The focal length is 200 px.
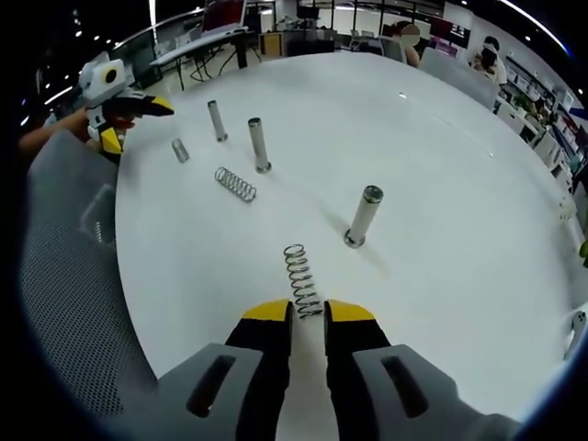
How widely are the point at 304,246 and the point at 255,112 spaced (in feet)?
0.79

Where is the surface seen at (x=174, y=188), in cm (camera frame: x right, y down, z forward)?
(-14.6, -3.3, 18.7)

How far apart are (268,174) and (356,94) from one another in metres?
0.28

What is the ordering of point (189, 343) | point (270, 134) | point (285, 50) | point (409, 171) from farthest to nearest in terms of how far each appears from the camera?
point (285, 50), point (270, 134), point (409, 171), point (189, 343)

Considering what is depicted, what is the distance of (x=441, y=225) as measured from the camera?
0.15 metres

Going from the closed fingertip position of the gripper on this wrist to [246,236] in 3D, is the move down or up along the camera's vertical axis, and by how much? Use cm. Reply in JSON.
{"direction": "up", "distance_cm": 4.7}

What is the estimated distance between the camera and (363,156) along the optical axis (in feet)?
0.67

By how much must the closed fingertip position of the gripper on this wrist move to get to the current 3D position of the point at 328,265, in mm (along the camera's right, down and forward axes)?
(15, -27, 12)

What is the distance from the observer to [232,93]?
1.133ft

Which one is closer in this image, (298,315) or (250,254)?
(298,315)

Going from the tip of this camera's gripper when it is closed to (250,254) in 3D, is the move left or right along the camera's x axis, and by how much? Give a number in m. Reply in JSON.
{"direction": "left", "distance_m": 0.043}

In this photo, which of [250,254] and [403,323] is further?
[250,254]

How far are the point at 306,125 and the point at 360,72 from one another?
1.317 ft

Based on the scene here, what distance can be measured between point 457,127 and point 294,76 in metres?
0.40

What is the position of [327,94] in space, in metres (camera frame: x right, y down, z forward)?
(0.049, -0.234, 0.315)

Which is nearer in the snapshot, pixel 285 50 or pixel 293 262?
pixel 293 262

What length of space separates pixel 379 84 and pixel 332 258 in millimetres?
474

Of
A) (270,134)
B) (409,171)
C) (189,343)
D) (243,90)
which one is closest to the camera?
(189,343)

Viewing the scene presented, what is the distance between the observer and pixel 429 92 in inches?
15.88

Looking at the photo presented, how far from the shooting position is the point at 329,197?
0.566 ft

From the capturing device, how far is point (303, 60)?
53.1cm

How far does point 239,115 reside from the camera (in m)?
0.27

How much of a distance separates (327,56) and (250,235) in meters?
0.81

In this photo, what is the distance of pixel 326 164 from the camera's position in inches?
7.73

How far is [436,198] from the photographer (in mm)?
170

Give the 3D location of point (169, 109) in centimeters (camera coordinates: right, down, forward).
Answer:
(-20.4, -16.7, 21.5)

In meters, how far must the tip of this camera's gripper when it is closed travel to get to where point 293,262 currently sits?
0.03
